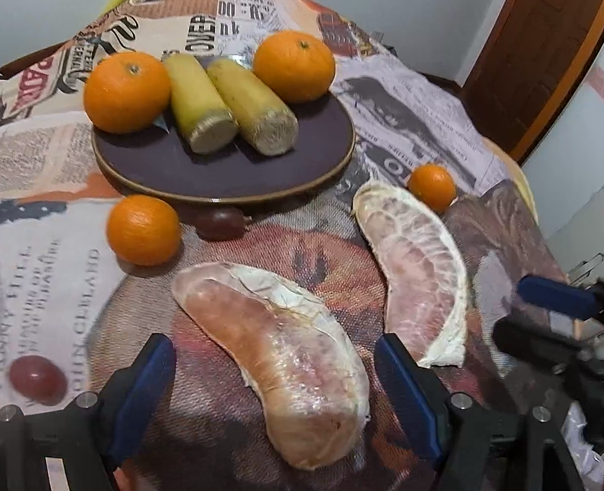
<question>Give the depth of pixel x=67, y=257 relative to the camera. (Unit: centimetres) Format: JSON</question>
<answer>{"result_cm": 12.5}</answer>
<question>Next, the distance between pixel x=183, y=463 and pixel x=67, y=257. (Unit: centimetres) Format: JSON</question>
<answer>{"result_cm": 11.5}</answer>
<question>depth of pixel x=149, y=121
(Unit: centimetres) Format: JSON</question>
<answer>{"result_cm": 17.8}</answer>
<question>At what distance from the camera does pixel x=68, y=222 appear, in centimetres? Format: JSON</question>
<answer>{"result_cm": 13.6}</answer>
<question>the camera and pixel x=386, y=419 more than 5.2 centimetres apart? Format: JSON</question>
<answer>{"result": true}</answer>
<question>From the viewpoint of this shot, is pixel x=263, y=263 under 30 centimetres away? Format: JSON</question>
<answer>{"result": true}</answer>
